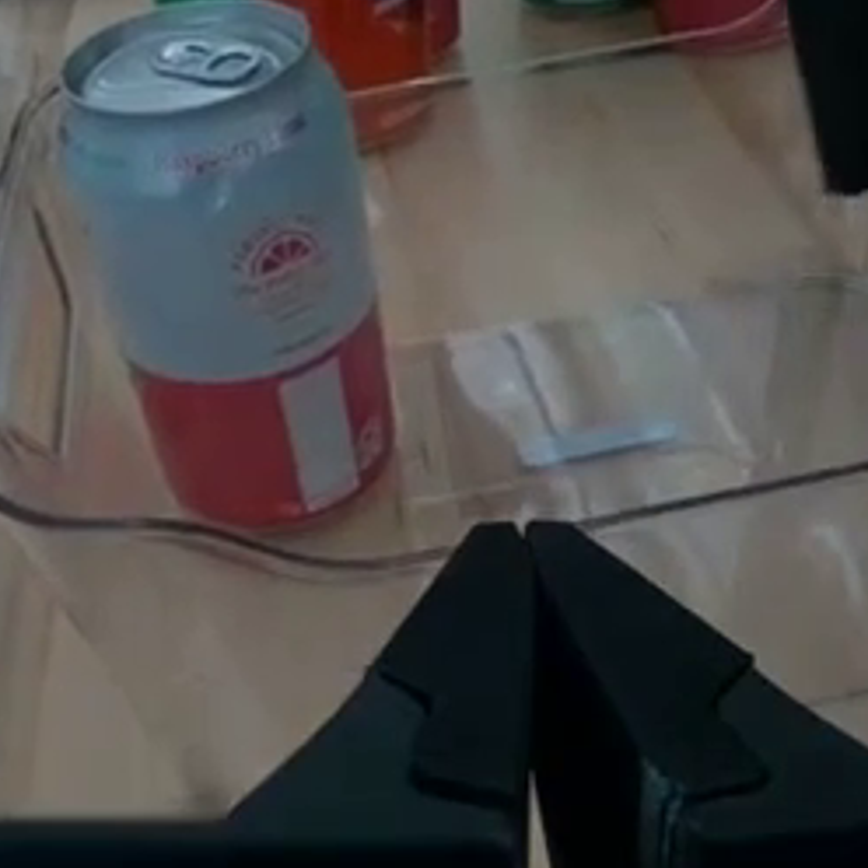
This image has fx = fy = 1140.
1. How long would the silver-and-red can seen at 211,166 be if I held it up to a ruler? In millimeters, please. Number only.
127
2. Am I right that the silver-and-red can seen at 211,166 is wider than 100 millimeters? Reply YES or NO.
NO
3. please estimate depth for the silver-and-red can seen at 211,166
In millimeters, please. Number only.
228
